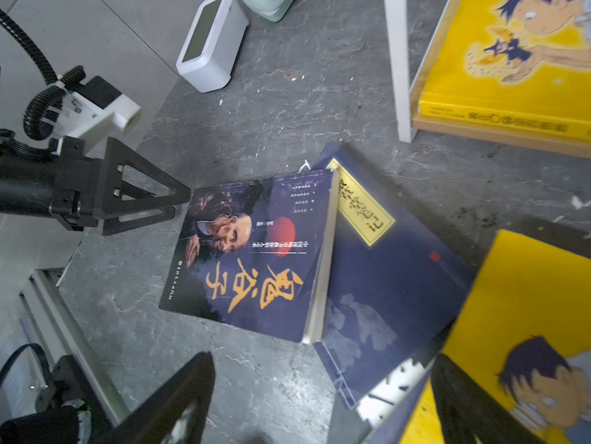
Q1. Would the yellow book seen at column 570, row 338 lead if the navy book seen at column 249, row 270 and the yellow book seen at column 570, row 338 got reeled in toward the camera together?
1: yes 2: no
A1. 1

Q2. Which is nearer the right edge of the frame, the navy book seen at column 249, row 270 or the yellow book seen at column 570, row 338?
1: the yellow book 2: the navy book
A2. 1

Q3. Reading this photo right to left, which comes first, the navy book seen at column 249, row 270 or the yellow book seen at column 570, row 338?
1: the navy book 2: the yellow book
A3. 2

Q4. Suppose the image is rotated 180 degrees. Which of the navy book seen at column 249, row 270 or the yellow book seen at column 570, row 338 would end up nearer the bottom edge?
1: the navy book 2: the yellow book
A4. 1

